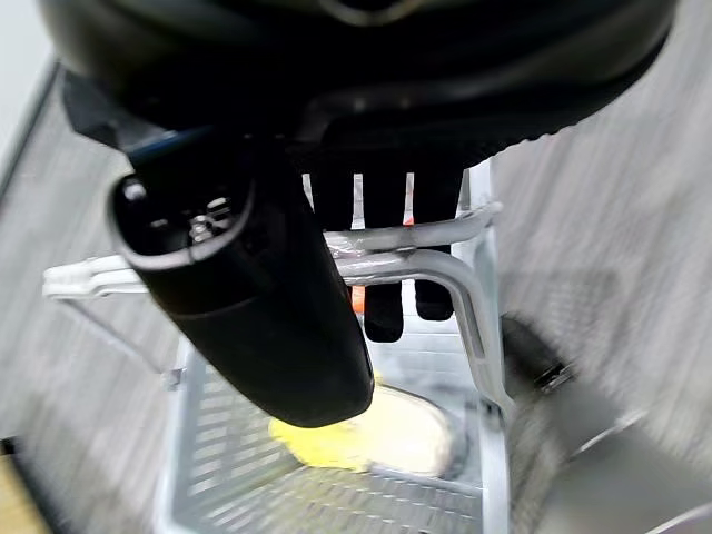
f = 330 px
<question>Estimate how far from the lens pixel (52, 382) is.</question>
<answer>123.9 cm</answer>
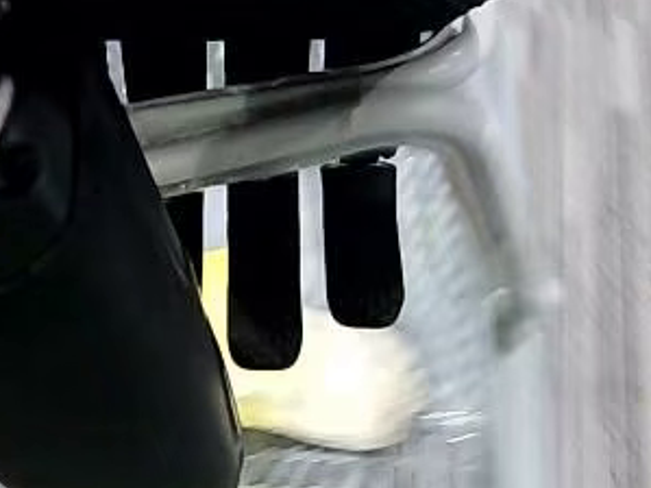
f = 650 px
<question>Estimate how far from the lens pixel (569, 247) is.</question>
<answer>72.2 cm</answer>
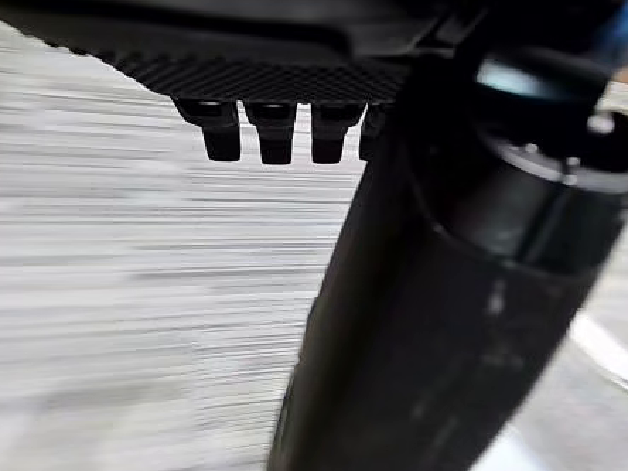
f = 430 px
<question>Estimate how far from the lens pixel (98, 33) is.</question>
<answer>5.5 cm</answer>
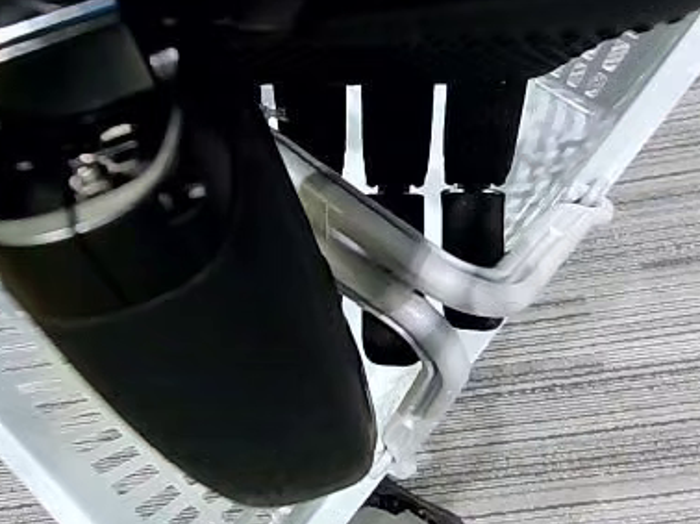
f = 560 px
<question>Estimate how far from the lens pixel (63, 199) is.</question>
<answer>5.5 cm</answer>
